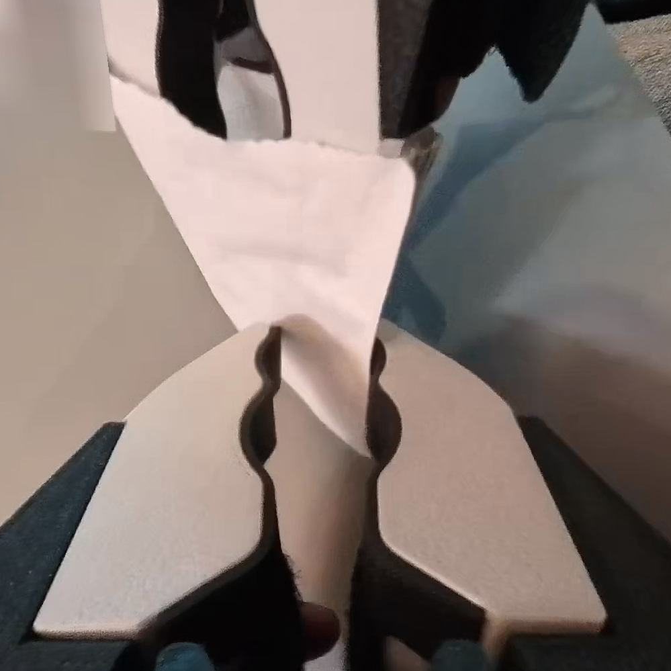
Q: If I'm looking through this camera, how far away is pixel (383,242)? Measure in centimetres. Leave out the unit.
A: 10.4
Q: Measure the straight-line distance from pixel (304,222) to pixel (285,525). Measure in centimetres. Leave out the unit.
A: 8.4
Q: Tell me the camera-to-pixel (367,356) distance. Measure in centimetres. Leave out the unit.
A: 11.9
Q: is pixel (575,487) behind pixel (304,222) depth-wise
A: no
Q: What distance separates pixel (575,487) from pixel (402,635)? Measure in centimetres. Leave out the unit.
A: 3.3
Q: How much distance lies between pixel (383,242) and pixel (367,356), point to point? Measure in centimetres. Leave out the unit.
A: 2.7
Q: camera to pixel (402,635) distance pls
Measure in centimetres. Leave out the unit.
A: 7.3
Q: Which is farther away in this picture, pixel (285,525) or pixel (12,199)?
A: pixel (12,199)
